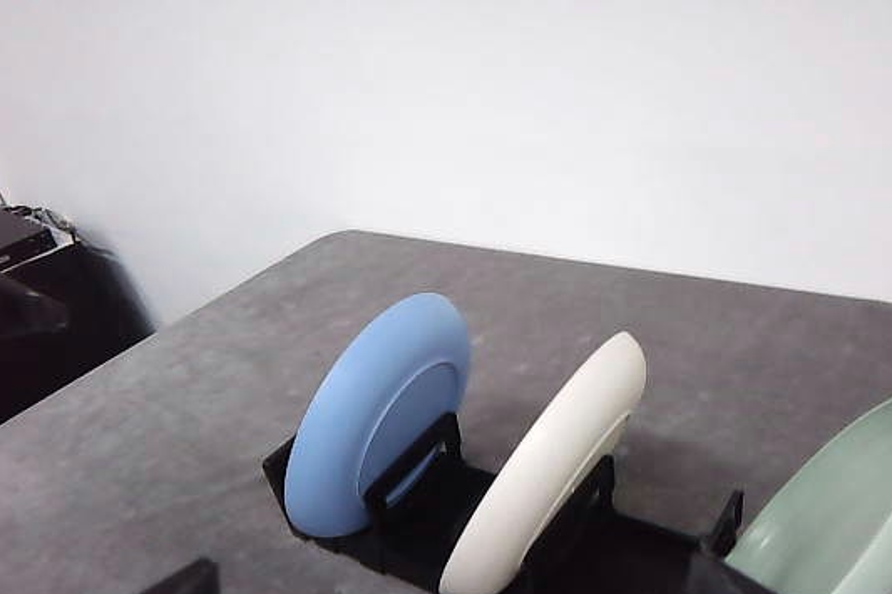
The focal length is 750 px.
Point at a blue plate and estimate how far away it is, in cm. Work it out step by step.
Pixel: (400, 375)
Opposite edges: (290, 520), (456, 310)
Span in the image = sqrt((456 - 290)^2 + (520 - 310)^2) = 268 px
Physical span ≈ 18.5 cm
Distance = focal length * physical span / span in the image = 750 * 18.5 / 268 = 51.8 cm
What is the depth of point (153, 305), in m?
1.72
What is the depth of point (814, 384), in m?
0.64
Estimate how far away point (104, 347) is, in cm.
174.7
